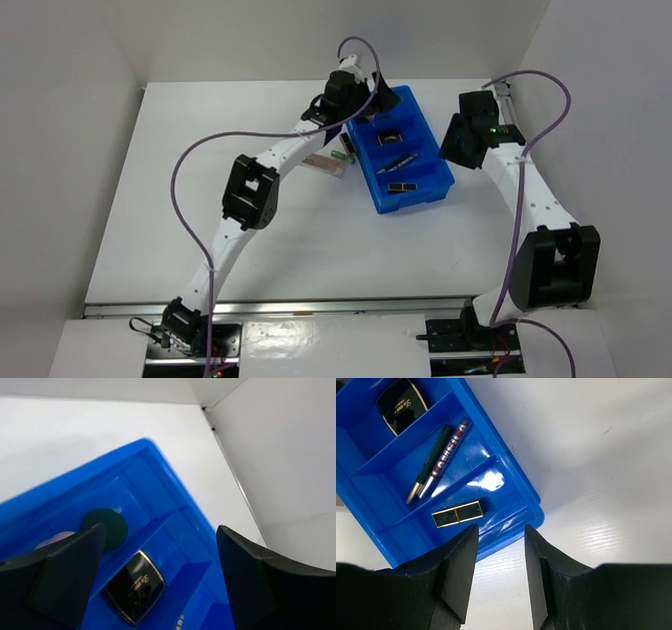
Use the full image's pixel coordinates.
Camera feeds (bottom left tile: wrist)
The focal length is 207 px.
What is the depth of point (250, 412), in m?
0.490
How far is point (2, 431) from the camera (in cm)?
21.5
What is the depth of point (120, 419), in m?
0.321
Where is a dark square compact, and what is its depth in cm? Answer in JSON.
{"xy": [136, 587], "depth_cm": 22.9}
